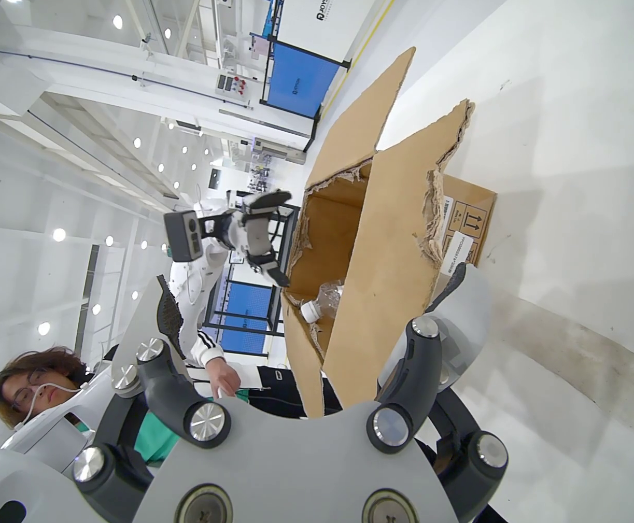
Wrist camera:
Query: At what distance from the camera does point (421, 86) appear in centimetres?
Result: 47.1
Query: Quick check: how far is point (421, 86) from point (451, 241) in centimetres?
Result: 36.9
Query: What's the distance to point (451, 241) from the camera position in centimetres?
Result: 28.8
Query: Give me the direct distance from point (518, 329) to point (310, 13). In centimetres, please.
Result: 375.3
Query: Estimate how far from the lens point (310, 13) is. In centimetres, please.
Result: 264.1
